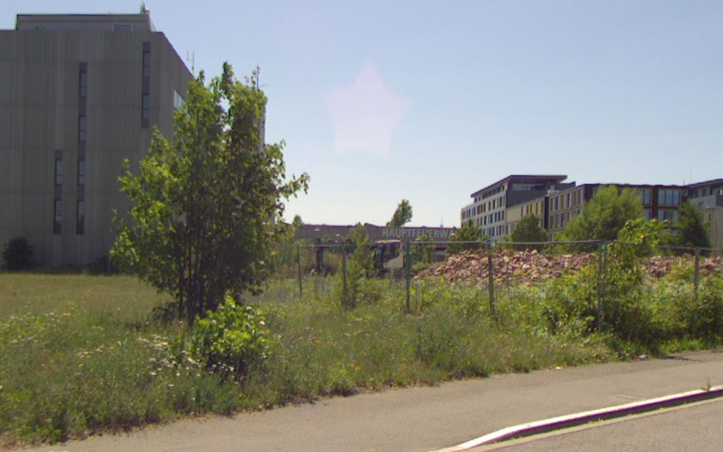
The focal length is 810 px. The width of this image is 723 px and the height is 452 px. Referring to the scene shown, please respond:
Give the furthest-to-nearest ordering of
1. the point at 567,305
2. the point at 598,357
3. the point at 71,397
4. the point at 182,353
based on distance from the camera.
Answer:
the point at 567,305 → the point at 598,357 → the point at 182,353 → the point at 71,397

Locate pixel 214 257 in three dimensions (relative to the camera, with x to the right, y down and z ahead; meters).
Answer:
(-3.03, 0.62, 16.33)

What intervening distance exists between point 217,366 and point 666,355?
8820mm

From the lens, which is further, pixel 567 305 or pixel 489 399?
pixel 567 305

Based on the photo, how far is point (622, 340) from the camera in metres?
14.1

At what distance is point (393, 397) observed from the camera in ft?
29.6

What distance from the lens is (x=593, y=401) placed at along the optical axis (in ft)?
30.1

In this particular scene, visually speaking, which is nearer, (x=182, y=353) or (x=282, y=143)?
(x=182, y=353)

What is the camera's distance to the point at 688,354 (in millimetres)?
14558

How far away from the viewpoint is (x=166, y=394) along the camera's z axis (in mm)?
7828

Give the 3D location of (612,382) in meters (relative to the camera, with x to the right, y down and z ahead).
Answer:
(3.25, 1.96, 10.70)

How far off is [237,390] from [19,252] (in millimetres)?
72653

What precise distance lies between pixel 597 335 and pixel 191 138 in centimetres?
841

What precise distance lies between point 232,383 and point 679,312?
11325mm

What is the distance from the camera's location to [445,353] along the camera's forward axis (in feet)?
35.9

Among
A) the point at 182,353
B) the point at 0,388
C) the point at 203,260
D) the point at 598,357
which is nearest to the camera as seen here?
the point at 0,388

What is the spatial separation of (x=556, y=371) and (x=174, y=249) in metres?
8.04

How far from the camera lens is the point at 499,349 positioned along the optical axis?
476 inches

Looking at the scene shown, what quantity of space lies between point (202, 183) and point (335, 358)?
264 inches

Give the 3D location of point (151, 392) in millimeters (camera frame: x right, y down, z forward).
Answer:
(-1962, 1493, 7348)

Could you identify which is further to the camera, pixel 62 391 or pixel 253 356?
pixel 253 356

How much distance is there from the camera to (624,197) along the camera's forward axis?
7178 centimetres

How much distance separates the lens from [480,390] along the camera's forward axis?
9.71m
